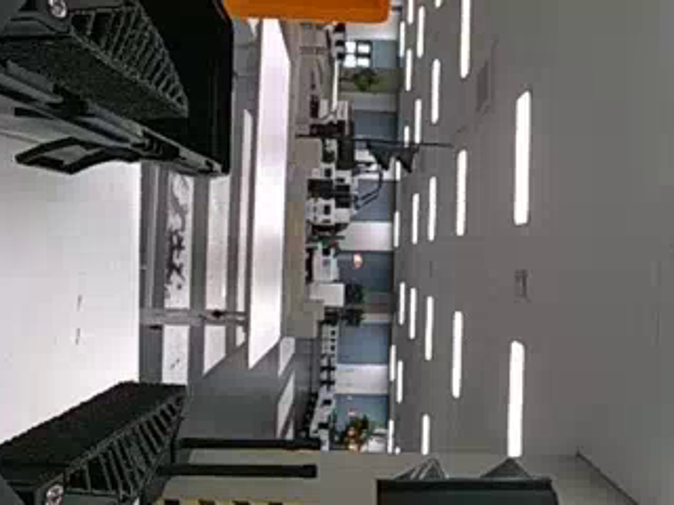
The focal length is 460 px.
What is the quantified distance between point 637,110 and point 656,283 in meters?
1.05

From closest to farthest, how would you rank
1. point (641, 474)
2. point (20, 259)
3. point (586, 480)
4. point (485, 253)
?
point (20, 259) → point (641, 474) → point (586, 480) → point (485, 253)

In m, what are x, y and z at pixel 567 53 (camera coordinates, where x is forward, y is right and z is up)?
(3.575, 1.865, 1.612)

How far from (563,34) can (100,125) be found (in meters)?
4.32

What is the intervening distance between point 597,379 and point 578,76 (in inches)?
88.17

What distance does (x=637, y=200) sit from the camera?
8.473ft

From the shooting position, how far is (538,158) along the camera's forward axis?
4.07 m

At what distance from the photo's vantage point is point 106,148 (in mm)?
347

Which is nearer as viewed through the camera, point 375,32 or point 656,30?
point 656,30

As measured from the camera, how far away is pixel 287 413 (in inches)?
317.02

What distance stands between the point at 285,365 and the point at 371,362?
173.17 inches

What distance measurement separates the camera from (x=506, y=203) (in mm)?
4881

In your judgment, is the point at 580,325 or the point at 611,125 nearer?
the point at 611,125

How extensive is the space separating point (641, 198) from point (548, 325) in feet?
4.83

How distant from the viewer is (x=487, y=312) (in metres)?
5.40

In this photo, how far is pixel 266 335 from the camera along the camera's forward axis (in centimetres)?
160.5

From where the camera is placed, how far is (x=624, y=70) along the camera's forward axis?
2782 millimetres

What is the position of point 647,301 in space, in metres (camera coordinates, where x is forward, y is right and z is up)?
(2.458, 1.738, -0.278)

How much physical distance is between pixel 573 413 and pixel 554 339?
1.925ft

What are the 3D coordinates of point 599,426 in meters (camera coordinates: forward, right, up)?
(2.892, 1.716, -1.140)

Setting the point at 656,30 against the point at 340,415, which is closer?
the point at 656,30

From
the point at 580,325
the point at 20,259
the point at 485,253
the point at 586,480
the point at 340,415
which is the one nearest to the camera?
the point at 20,259

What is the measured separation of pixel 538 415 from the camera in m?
3.84
